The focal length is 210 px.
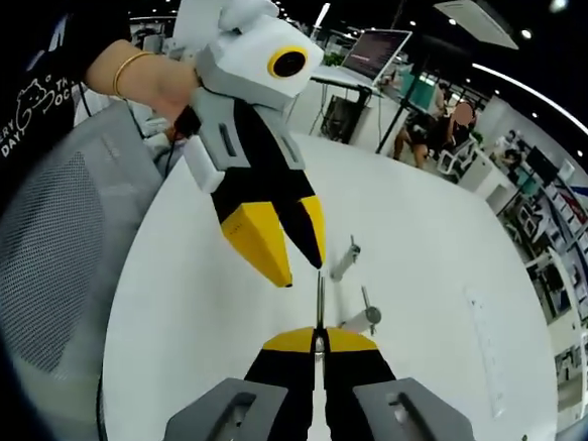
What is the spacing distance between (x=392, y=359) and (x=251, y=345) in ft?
0.566

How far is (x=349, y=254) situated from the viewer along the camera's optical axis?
232 mm

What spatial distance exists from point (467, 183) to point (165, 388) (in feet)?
12.473

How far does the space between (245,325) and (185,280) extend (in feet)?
0.290

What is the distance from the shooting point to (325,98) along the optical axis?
5.603 ft

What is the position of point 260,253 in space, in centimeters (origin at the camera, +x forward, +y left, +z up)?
(10.6, 1.7, -1.7)

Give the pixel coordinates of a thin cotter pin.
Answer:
(319,295)

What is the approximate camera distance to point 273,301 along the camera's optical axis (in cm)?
23.1

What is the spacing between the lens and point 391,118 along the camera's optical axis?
5.822 feet

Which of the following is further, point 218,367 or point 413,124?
point 413,124

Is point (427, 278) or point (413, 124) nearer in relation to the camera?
point (427, 278)

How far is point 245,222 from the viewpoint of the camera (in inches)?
4.01

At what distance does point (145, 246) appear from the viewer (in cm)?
23.1

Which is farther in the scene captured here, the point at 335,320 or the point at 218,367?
the point at 335,320

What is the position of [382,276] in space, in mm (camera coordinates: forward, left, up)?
(289, -131, -82)

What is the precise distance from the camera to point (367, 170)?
1.633ft

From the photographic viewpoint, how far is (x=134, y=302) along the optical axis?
0.593ft

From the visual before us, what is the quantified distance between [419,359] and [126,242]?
45.6 centimetres
